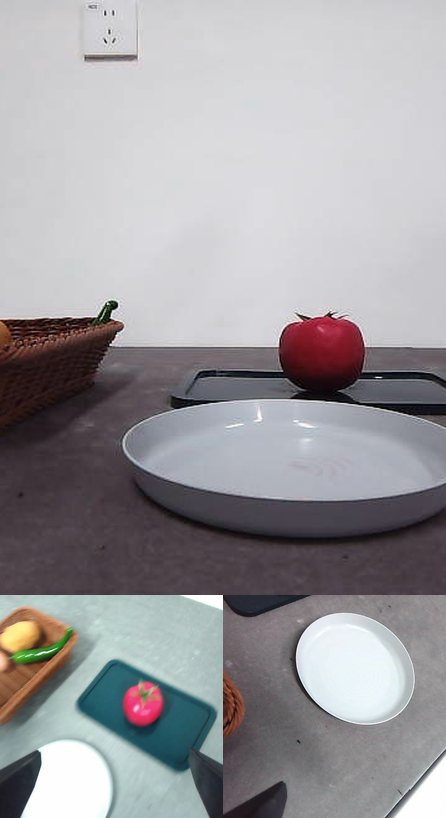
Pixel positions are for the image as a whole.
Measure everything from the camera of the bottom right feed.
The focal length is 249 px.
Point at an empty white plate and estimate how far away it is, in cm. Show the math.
Location: (354, 667)
Edges: (302, 633), (407, 704)
Apparent span = sqrt((407 - 302)^2 + (704 - 633)^2) = 127 px
Physical span: about 18.9 cm
Depth = focal length * physical span / apparent span = 249 * 18.9 / 127 = 37.1 cm
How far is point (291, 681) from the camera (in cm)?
35.4
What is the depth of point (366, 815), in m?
0.335
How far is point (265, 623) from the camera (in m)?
0.365
